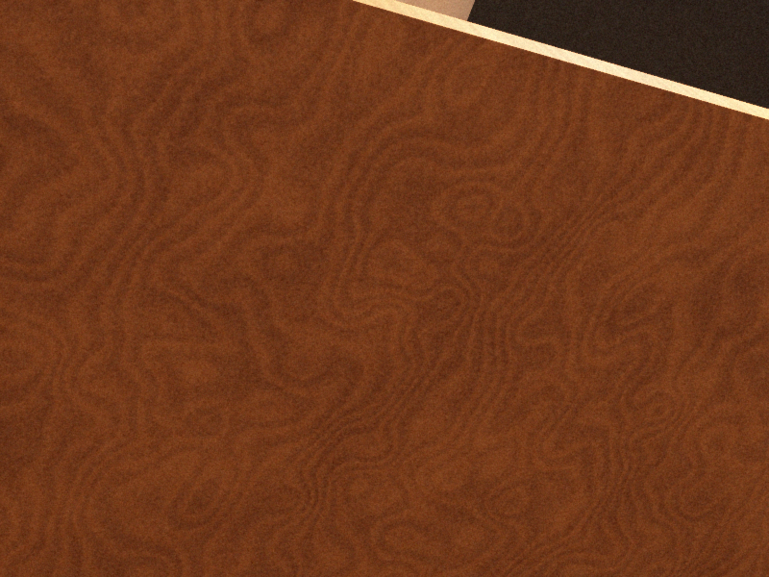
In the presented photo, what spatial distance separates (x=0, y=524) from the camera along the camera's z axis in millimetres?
533

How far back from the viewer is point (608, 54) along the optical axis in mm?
654

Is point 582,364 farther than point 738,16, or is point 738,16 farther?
point 738,16

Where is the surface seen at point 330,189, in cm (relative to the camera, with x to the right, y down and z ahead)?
(-2.2, -4.0, 49.4)

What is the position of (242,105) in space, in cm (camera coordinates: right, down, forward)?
(-5.5, -7.1, 46.4)

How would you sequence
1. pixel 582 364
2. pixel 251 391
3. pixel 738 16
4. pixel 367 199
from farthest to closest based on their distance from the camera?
pixel 738 16, pixel 582 364, pixel 251 391, pixel 367 199

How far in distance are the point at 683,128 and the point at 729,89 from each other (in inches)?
4.80

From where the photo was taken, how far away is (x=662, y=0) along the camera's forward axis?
0.635 m

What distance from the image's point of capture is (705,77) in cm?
63.7

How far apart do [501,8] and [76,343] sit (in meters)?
0.314

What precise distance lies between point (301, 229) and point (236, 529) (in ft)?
0.532

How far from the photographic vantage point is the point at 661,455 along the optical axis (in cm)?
63.2

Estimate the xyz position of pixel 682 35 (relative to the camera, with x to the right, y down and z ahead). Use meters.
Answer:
(0.158, -0.134, 0.636)

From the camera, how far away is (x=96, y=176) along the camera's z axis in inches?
18.17

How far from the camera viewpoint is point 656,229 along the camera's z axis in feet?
1.815

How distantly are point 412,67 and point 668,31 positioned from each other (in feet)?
0.720

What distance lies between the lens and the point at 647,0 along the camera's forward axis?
0.638m

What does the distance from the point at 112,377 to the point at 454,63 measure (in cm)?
19.4

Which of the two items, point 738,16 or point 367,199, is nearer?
point 367,199

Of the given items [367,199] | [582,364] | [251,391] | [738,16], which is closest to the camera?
[367,199]

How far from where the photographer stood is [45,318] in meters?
0.487

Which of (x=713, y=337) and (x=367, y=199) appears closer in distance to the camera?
(x=367, y=199)

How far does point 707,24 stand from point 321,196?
0.258 m
